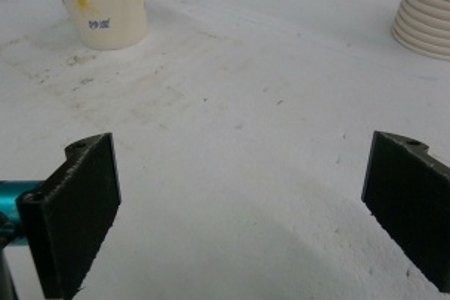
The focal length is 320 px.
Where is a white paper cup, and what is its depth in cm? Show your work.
Position in the image: (108, 14)
Edge pixels: (73, 20), (145, 20)
Size in pixels = 145 - 73 = 72 px
Actual size ≈ 5.1 cm
Depth = focal length × actual size / size in pixels = 320 × 5.1 / 72 = 22.7 cm
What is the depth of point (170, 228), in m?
0.133
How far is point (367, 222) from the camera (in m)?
0.131
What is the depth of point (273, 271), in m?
0.119
